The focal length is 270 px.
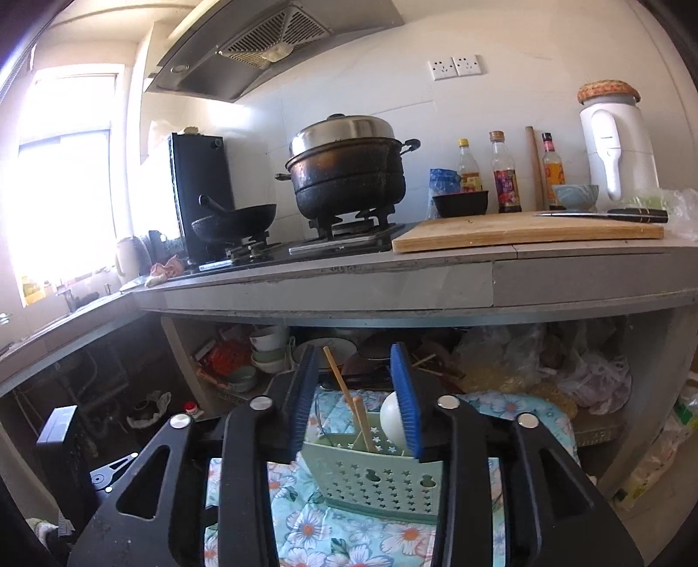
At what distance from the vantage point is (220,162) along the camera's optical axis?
3.474 feet

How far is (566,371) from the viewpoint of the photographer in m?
0.457

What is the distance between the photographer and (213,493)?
10.99 inches

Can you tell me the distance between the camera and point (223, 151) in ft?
3.496

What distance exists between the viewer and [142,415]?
753mm

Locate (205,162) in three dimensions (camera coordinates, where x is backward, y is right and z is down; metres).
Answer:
(-0.976, -0.685, -0.564)

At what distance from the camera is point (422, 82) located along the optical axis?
67.9cm

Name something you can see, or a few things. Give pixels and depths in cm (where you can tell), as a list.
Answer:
- basket [375, 473]: 22.3 cm
- cutting board [524, 231]: 28.3 cm
- knife [611, 214]

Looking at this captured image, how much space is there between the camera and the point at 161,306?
65.9 centimetres

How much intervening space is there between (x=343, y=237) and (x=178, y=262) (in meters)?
0.674

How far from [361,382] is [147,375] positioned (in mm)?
1253

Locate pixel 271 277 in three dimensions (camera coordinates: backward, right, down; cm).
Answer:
(-42.2, -14.0, -1.5)

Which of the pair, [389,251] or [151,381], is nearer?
[389,251]

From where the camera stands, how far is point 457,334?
29.44 inches

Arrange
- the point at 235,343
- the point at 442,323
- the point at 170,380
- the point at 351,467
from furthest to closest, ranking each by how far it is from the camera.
the point at 170,380, the point at 235,343, the point at 442,323, the point at 351,467

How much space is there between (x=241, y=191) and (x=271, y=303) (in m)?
0.927

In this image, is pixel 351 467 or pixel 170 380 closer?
pixel 351 467

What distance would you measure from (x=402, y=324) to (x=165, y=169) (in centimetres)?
119.1
